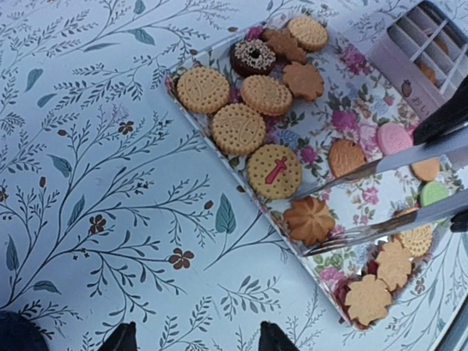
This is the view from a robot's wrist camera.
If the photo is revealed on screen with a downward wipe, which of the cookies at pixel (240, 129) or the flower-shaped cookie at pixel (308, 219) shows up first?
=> the cookies
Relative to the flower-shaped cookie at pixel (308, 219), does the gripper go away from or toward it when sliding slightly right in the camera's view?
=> toward
